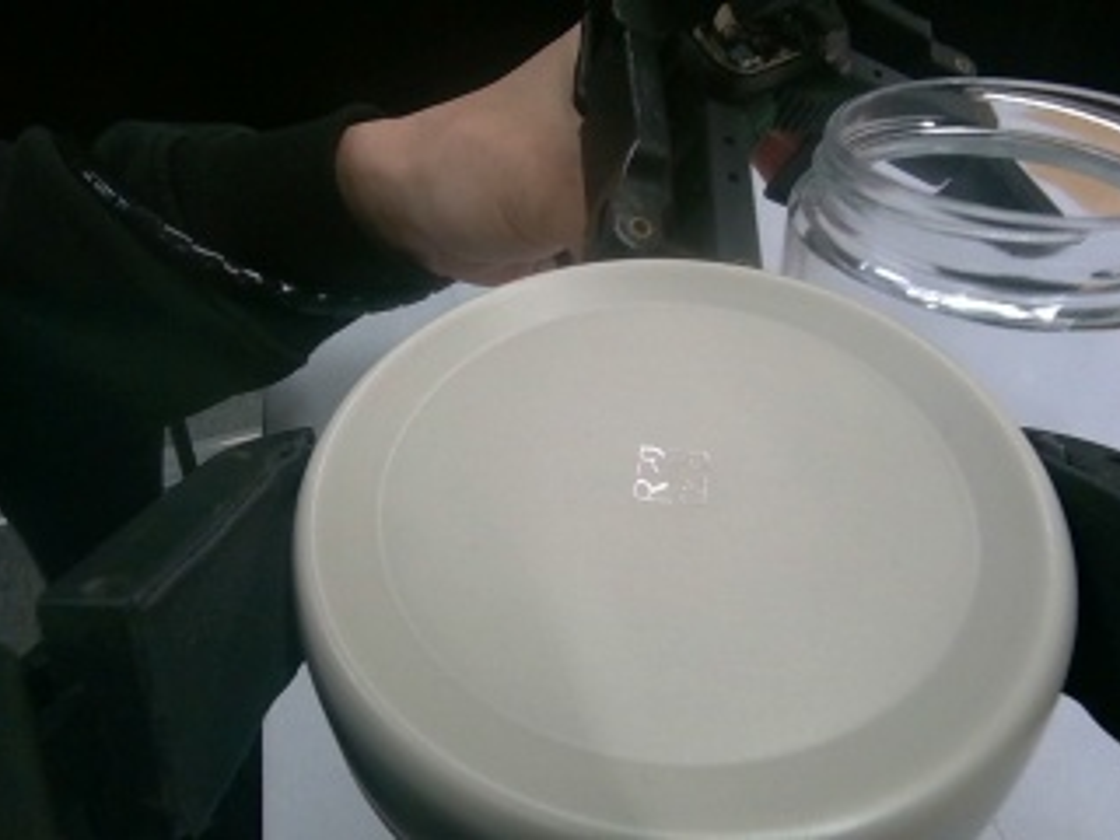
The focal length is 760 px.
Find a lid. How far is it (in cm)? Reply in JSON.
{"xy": [673, 540], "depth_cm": 7.5}
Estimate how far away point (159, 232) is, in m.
0.24
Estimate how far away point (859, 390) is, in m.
0.09
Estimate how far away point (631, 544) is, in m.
0.07
